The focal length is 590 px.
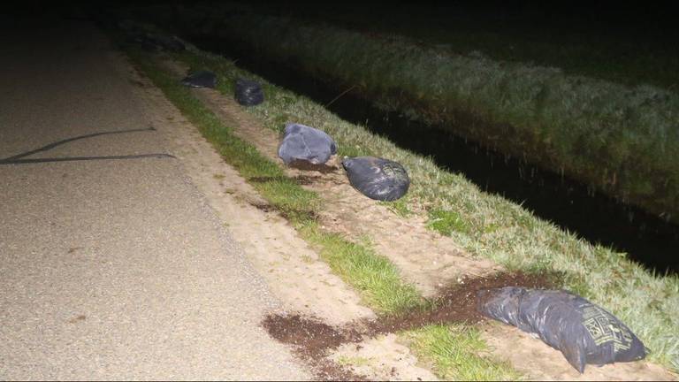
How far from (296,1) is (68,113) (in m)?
23.7

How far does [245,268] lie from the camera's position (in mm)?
4902

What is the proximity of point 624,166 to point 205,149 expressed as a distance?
6.21m

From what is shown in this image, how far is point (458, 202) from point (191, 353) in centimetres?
386

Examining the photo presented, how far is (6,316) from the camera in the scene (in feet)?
13.6

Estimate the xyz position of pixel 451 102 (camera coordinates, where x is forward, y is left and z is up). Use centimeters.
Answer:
(1271, -239, 190)

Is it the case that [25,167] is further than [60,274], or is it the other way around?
[25,167]

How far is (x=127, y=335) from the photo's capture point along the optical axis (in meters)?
3.95

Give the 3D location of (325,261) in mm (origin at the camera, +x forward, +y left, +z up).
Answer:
(5148, 119, -609)

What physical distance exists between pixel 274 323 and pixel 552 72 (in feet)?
32.8

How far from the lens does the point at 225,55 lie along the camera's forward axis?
1973 cm

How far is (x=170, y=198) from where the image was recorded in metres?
6.26

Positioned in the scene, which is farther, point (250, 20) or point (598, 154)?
point (250, 20)

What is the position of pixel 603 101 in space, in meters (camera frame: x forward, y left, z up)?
(10.23, -4.55, 1.55)

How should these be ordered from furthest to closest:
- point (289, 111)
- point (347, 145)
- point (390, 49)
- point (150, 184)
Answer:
1. point (390, 49)
2. point (289, 111)
3. point (347, 145)
4. point (150, 184)

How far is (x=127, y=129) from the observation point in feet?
29.0

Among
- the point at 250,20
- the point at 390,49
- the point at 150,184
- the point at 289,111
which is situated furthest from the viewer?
the point at 250,20

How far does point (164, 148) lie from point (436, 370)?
541 centimetres

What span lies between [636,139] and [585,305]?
600 centimetres

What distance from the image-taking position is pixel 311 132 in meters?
7.86

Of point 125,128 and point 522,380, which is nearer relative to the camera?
point 522,380

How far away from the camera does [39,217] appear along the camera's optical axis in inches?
224

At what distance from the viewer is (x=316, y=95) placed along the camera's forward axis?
15.0m
